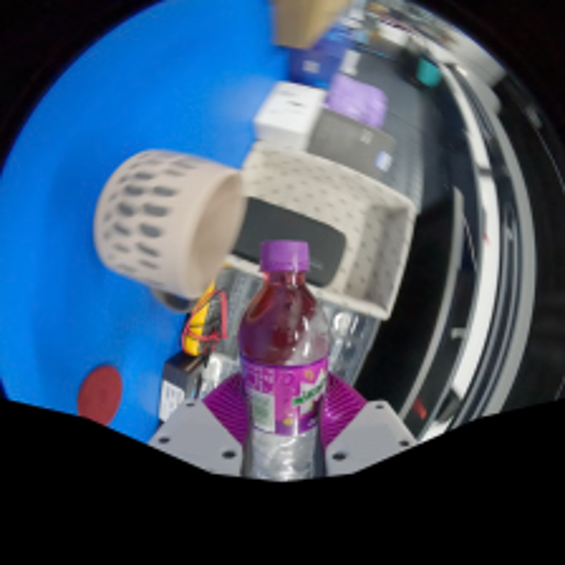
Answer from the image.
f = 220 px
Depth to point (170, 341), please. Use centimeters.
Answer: Around 32.3 centimeters.
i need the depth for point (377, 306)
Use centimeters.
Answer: 38.2 centimeters or so.
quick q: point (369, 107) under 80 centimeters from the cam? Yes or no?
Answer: Yes
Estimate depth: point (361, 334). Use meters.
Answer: 0.460 meters from the camera.
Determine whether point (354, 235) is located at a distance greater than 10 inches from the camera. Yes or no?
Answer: Yes
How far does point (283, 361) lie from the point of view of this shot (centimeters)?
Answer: Roughly 10.4 centimeters from the viewpoint.
